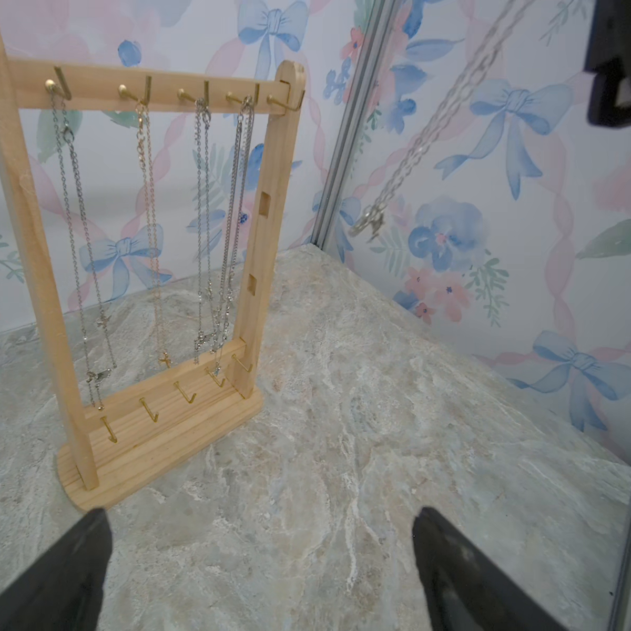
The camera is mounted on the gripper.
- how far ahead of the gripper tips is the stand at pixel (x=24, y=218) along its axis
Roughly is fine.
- The stand at pixel (x=24, y=218): 15 centimetres.
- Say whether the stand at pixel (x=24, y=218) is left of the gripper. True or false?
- True.
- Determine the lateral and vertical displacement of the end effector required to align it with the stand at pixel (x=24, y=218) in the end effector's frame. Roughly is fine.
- You'd move 14 centimetres to the left and 4 centimetres up.
